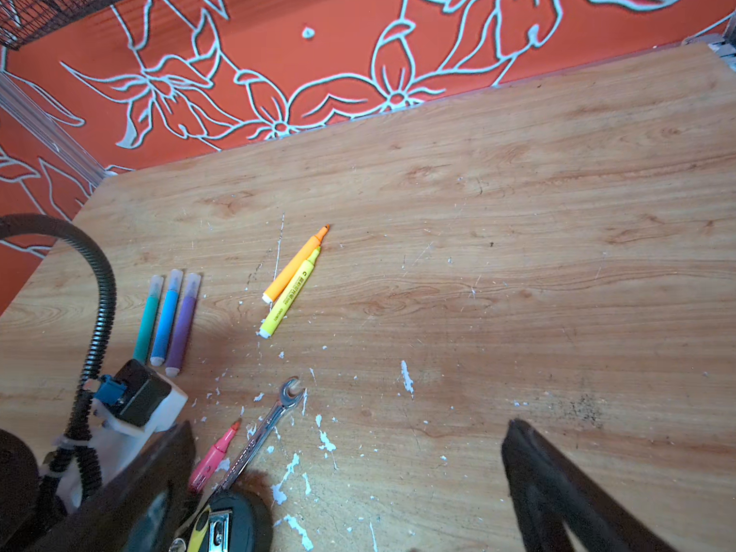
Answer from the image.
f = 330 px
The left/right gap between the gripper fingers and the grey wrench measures 58 millimeters left.
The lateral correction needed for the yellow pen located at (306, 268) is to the left.
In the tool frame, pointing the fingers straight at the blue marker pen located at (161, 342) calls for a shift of 231 millimeters left and 191 millimeters down.
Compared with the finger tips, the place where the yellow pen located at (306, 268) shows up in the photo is higher.
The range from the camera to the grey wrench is 322 millimeters.
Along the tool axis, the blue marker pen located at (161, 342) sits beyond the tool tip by 257 millimeters.
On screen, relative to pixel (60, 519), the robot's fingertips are higher.
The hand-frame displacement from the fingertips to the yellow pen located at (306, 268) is 48 millimeters left, 110 millimeters down and 290 millimeters forward.
